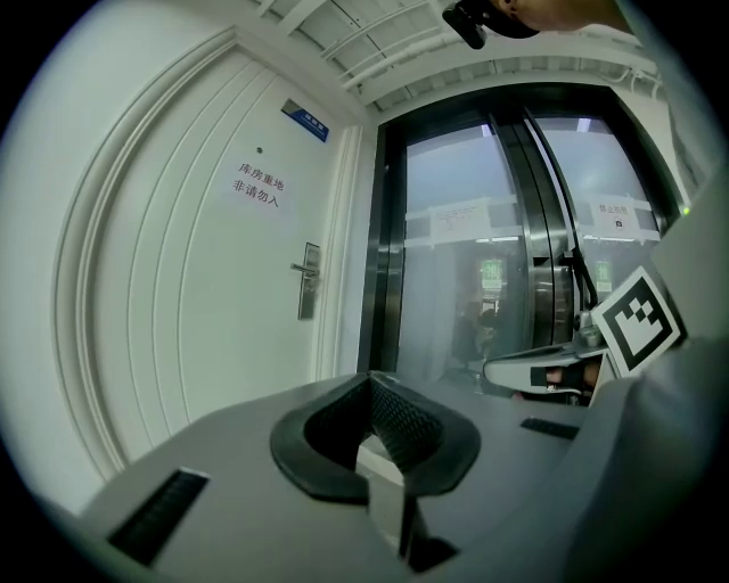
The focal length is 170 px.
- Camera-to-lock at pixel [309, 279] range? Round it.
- 71 centimeters.
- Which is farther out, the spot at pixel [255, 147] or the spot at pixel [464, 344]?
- The spot at pixel [464, 344].
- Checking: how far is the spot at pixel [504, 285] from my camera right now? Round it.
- 66 centimeters.
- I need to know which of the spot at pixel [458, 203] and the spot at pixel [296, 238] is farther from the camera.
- The spot at pixel [458, 203].
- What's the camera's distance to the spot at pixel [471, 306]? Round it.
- 75 centimeters.
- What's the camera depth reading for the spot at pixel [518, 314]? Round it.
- 60 centimeters.
